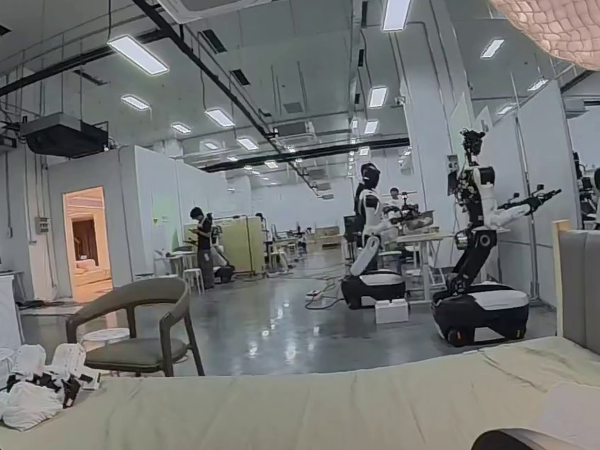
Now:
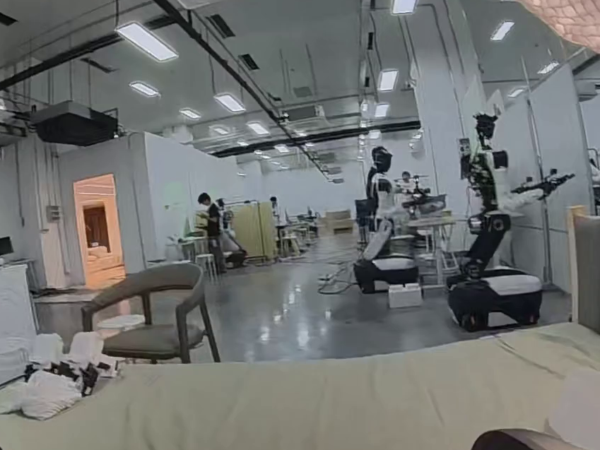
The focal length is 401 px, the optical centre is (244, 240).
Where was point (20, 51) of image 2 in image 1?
[12, 62]
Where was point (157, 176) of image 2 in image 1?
[146, 190]
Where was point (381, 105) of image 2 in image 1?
[370, 122]
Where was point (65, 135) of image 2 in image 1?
[55, 147]
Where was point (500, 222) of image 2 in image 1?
[486, 237]
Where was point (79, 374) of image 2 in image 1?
[61, 385]
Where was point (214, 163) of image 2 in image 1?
[204, 178]
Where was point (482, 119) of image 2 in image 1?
[469, 135]
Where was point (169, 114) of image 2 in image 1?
[160, 128]
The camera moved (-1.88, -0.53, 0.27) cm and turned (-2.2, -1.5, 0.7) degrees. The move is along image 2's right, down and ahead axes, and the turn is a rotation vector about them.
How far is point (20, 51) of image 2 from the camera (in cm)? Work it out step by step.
Same point in image 1: (12, 62)
Lens distortion: too large to triangulate
Depth by eye ≈ 674.1 cm
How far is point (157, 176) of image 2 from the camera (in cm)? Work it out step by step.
Same point in image 1: (146, 190)
Lens distortion: small
Corrected for the turn = (146, 190) rotated by (2.2, 1.5, -0.7) degrees = (156, 176)
Parallax in x = 156 − 157 = -1 px, too small to triangulate
Depth by eye ≈ 762.8 cm
